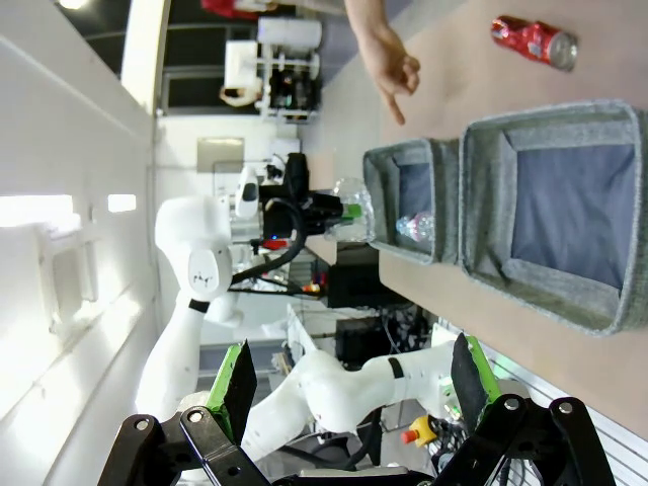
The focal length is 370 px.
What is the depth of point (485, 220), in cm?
50.9
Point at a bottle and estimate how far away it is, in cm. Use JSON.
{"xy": [417, 227], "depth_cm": 67.6}
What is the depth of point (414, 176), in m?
0.768
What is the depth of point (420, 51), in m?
0.699
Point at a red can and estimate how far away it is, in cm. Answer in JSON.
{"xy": [539, 41], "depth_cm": 34.0}
